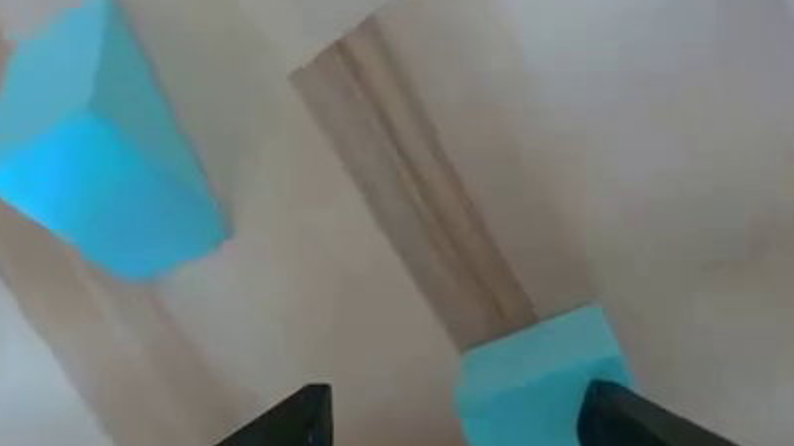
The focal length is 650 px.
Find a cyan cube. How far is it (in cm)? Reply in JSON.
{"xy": [87, 158], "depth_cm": 11.1}
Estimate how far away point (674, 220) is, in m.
0.121
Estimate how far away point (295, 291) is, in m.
0.137
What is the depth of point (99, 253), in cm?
13.0
